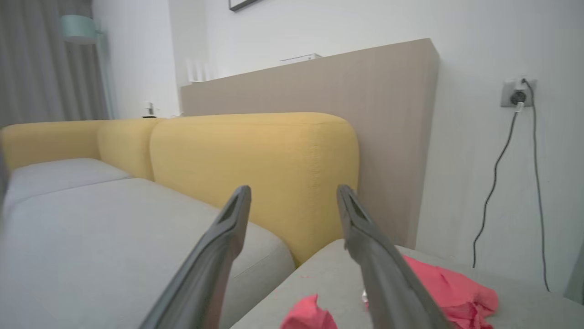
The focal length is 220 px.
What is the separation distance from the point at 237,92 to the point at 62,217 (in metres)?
0.869

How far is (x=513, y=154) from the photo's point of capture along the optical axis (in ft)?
2.376

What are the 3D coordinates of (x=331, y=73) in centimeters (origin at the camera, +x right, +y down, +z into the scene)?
(14.5, -37.5, 82.4)

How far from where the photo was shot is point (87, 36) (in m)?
2.012

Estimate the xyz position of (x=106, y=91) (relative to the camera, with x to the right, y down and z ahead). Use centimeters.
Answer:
(-218.4, -98.3, 253.3)

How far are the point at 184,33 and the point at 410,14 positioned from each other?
54.93 inches

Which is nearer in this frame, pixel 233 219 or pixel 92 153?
pixel 233 219

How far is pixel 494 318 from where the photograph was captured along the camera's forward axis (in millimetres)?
313

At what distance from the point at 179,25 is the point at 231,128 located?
1176 mm

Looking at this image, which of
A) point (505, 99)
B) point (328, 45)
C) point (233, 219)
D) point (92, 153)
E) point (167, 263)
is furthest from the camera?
point (92, 153)

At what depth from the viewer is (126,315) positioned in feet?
1.161

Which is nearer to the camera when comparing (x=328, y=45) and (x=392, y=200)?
(x=392, y=200)

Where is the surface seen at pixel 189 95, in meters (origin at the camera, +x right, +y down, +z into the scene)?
(-0.683, -0.523, 1.462)

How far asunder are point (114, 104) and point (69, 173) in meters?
1.513

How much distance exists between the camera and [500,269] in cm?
79.8

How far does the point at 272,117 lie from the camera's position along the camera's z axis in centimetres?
73.0

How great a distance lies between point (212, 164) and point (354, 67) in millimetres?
626

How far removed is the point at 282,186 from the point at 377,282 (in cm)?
59.4

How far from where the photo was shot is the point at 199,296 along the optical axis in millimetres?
62

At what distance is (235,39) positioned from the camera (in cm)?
145.1

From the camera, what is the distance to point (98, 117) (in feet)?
8.490

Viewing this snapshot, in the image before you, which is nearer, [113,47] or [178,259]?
[178,259]

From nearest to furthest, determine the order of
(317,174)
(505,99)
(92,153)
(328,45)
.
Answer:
(317,174) < (505,99) < (328,45) < (92,153)
